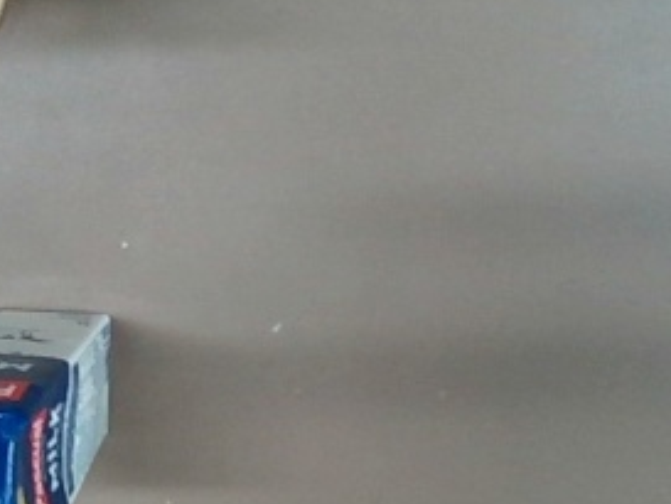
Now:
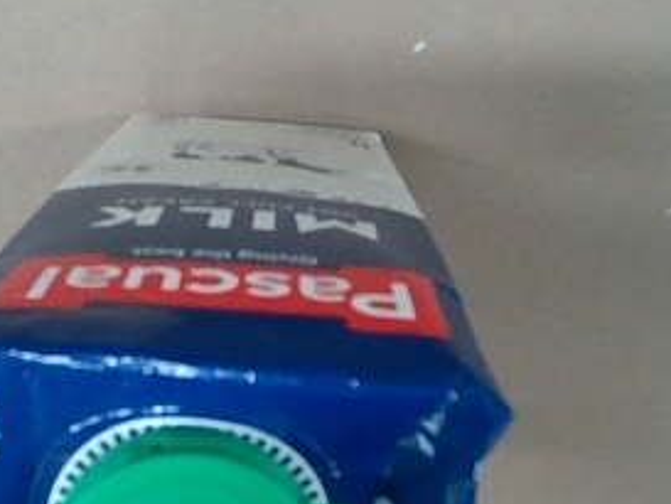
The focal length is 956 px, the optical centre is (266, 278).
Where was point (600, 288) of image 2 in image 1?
[238, 384]
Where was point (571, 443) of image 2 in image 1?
[234, 476]
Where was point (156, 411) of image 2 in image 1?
out of view
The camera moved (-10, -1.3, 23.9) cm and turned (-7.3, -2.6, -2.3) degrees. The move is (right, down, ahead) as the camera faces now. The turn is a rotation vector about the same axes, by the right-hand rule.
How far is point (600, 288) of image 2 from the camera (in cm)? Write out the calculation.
Same point in image 1: (238, 384)
Lens distortion: small
With the camera's turn undone = (238, 384) rotated by (7.3, 2.6, 2.3) degrees = (280, 261)
Parallax in x = 280 − 600 = -320 px
Pixels from centre = 280 − 266 = 14 px
Depth = (focal length × move right − pixels from centre × move ahead) / parallax = (956 × (-10) − 14 × 23.9) / (-320) = (-9560 − 334.6) / (-320) = -9894.6 / (-320) = 30.9 cm
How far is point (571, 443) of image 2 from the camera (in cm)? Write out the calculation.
Same point in image 1: (234, 476)
Lens distortion: small
With the camera's turn undone = (234, 476) rotated by (7.3, 2.6, 2.3) degrees = (272, 351)
Parallax in x = 272 − 571 = -299 px
Pixels from centre = 272 − 266 = 6 px
Depth = (focal length × move right − pixels from centre × move ahead) / parallax = (956 × (-10) − 6 × 23.9) / (-299) = (-9560 − 143.4) / (-299) = -9703.4 / (-299) = 32.5 cm
